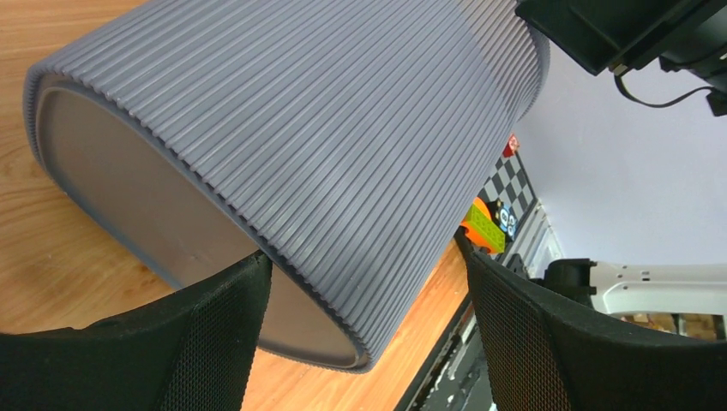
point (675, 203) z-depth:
0.71 m.
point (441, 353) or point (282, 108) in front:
Point (282, 108).
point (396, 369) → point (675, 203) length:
0.65 m.
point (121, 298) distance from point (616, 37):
0.41 m.
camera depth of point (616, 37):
0.27 m.
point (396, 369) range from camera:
0.44 m.
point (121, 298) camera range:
0.26 m.
